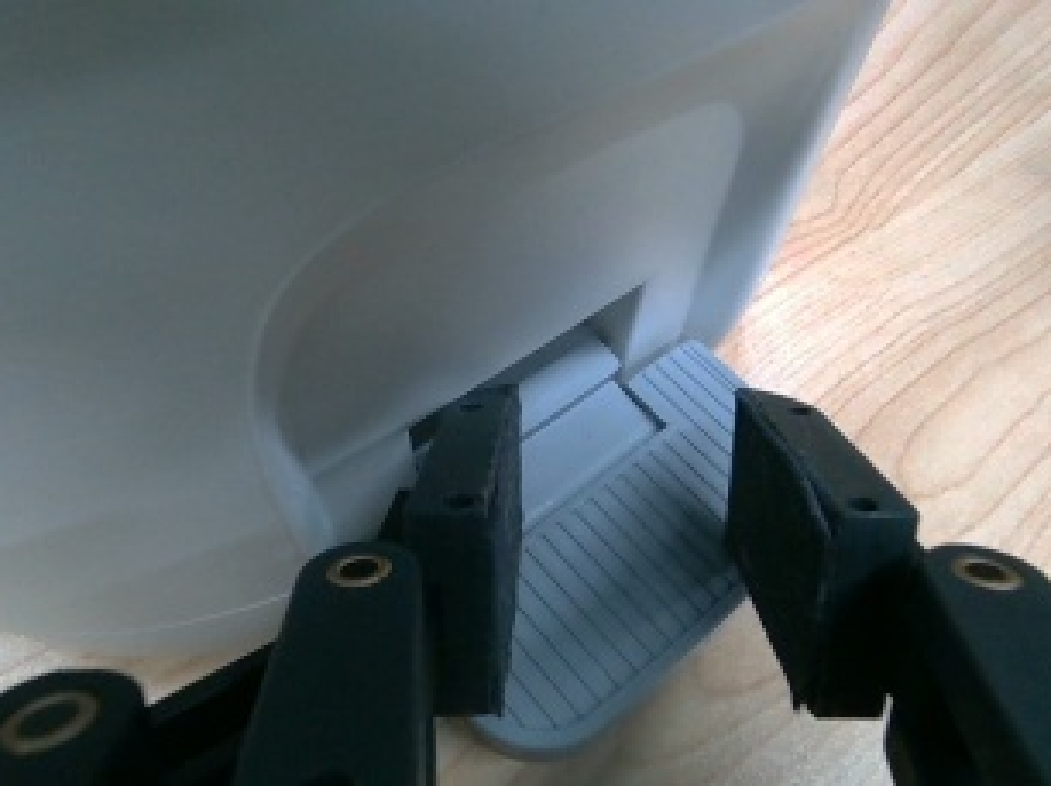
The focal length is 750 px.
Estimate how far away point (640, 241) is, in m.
0.084
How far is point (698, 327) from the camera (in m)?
0.122
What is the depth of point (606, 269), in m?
0.084
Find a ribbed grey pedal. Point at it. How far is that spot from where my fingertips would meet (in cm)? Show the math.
Where the fingertips would meet: pixel (620, 461), depth: about 11.4 cm
Ribbed grey pedal: pixel (630, 592), depth: about 9.5 cm
Ahead = object depth - fingertip depth = 9.5 - 11.4 = -1.9 cm
Right of the fingertips: about 0.0 cm
Down from the fingertips: about 1.5 cm
Straight-line distance = sqrt(ahead^2 + right^2 + down^2) = sqrt((-1.9)^2 + 0.0^2 + 1.5^2) = 2.4 cm
